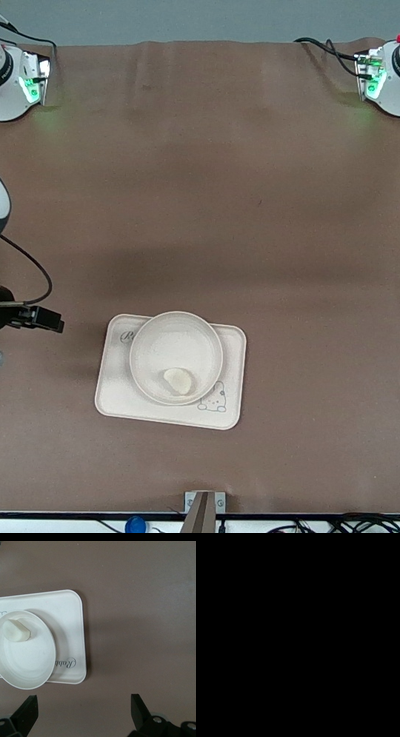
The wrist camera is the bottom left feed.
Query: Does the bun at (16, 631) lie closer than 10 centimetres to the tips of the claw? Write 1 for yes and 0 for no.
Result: 0
